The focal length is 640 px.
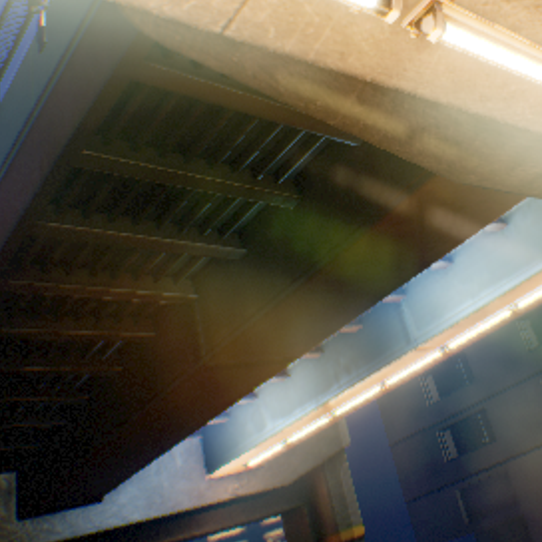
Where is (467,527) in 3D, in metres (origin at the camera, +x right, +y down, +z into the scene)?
(10.08, 12.82, 33.26)

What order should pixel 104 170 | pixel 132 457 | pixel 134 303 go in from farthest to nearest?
pixel 132 457 → pixel 134 303 → pixel 104 170

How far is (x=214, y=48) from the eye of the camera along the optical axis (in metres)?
4.86

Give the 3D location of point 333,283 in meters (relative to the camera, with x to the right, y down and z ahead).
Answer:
(1.03, 0.18, 10.25)

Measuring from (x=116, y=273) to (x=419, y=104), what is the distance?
7909 millimetres

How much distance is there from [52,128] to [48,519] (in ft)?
48.0

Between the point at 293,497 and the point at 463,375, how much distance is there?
13.0 m

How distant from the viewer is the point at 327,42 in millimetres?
3079

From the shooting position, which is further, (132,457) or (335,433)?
(335,433)

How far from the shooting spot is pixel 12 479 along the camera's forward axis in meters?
20.4

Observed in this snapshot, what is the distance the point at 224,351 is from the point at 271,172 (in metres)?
3.54

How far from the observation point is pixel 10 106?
10473mm

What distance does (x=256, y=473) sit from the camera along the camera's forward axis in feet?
78.4

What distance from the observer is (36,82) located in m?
9.46

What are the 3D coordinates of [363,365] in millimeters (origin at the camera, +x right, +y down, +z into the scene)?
(2458, 2383, 16858)

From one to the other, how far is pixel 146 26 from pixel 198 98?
10.00 ft

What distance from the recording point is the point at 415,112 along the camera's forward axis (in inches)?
210

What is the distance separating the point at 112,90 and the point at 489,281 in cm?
913

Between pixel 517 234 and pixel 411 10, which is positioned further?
pixel 517 234

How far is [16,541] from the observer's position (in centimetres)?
1986

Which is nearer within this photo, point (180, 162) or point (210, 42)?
point (210, 42)

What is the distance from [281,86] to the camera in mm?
5150

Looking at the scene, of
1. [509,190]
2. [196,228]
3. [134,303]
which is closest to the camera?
[509,190]
